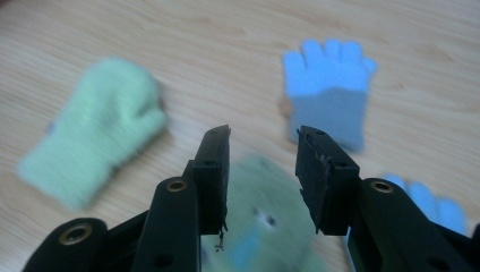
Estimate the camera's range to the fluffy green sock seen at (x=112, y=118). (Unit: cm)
I'd estimate 17.9 cm.

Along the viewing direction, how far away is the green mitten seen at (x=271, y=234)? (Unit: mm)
I'd say 146 mm.

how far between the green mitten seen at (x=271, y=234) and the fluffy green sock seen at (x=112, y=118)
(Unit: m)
Estimated: 0.137 m.

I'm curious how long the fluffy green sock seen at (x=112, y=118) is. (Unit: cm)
About 10.7 cm.

